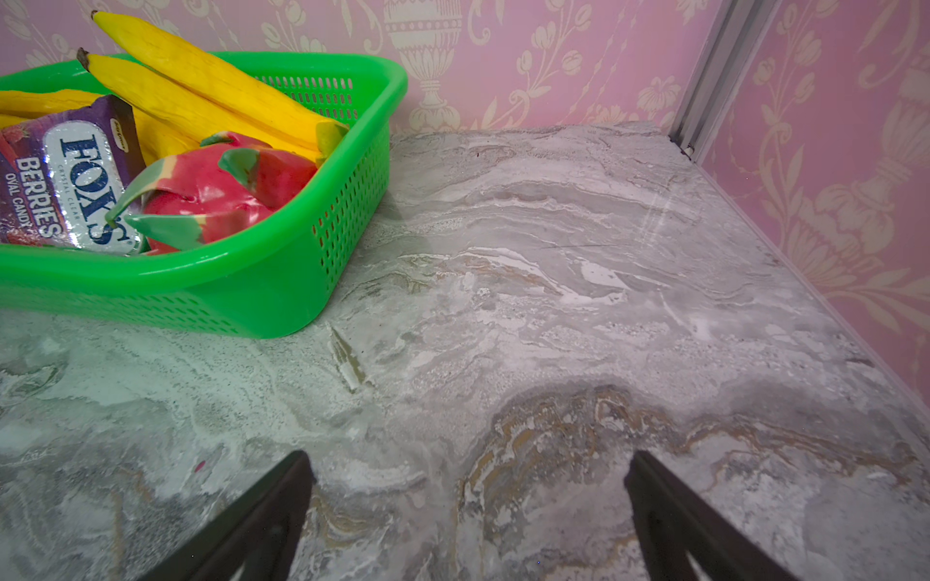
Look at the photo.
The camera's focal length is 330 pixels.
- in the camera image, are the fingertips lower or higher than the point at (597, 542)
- Higher.
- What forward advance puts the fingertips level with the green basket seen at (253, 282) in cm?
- 8.7 cm.
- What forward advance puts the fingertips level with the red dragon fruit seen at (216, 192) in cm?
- 11.5 cm.
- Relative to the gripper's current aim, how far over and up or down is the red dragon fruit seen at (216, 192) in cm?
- 13.6 cm left / 5.1 cm up.
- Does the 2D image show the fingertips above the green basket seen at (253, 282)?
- No.
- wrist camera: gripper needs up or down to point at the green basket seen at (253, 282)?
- Up.
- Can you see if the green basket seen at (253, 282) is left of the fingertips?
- Yes.
